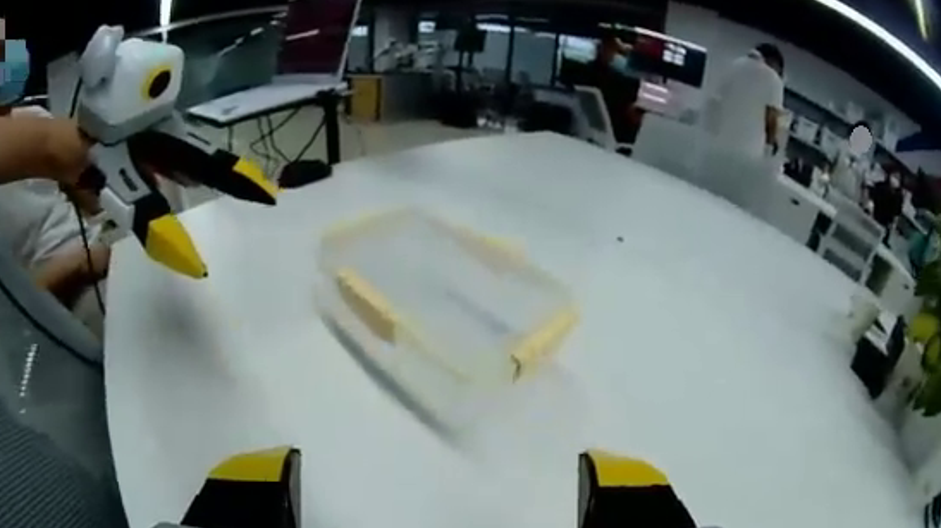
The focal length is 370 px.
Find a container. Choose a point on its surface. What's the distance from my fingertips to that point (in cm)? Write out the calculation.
Where the fingertips would meet: at (463, 443), depth ≈ 12.8 cm
Container: at (455, 319), depth ≈ 30.4 cm
Forward = object depth - fingertip depth = 30.4 - 12.8 = 17.6 cm
Right of the fingertips ≈ 0.7 cm
Down from the fingertips ≈ -3.5 cm
Distance = √(forward² + right² + down²) = √(17.6² + 0.7² + (-3.5)²) = 18.0 cm
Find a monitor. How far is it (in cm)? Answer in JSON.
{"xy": [320, 21], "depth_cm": 58.7}
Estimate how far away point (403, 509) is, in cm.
17.4
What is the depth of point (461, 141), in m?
0.83
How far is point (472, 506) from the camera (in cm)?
17.6
